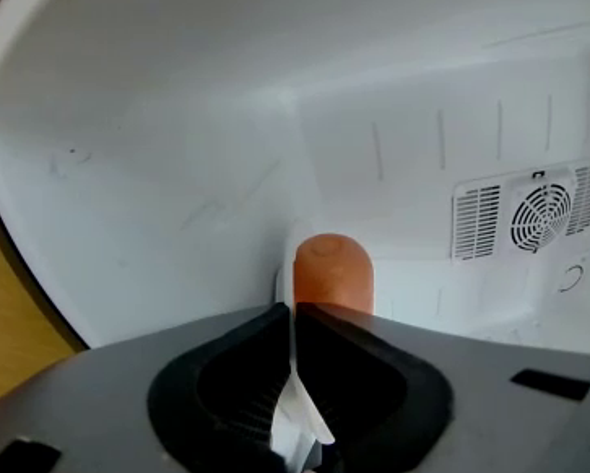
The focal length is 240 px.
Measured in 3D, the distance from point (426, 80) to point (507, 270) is 21.9 cm.
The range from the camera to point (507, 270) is 22.2 cm.
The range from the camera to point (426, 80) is 14.2 cm.
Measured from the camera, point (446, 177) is 18.3 cm away.
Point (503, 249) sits 21.0 cm from the camera.
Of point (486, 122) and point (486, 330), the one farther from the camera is point (486, 330).
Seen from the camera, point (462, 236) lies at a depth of 21.1 cm.
